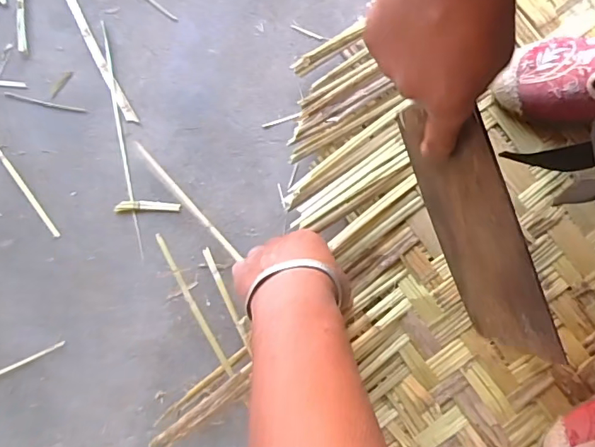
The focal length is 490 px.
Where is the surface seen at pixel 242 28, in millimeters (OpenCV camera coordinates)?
(-59, -211, 523)

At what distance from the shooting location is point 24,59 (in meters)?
0.522

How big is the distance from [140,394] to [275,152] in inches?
10.25

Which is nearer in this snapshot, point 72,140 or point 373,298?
point 373,298

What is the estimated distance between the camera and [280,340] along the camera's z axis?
268mm

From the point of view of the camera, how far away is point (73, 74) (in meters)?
0.518

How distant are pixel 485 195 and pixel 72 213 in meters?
0.384

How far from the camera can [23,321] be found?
46.6 cm

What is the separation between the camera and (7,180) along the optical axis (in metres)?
0.494

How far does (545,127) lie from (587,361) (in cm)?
22.6

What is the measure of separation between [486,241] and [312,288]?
0.133 m

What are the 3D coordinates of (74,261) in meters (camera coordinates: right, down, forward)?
(-0.213, 0.036, 0.475)

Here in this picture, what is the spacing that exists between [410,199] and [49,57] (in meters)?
0.407

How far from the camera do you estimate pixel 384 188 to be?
463 mm

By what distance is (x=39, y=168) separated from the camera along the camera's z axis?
49.7cm

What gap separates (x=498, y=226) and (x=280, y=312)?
15.8cm

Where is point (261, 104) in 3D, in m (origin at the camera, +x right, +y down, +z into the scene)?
(-0.037, -0.123, 0.502)

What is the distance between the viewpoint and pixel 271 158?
1.617 ft

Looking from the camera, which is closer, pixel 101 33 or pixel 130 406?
pixel 130 406

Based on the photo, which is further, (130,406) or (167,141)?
(167,141)

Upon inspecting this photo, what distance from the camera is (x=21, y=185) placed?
1.620 feet
